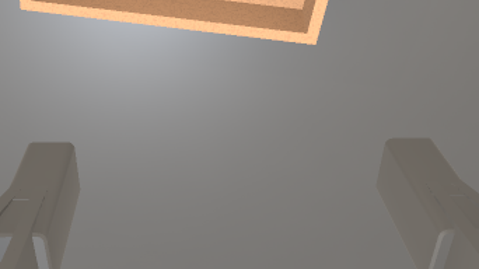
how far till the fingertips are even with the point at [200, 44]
4.4 in.

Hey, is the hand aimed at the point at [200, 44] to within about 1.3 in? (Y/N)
Y.

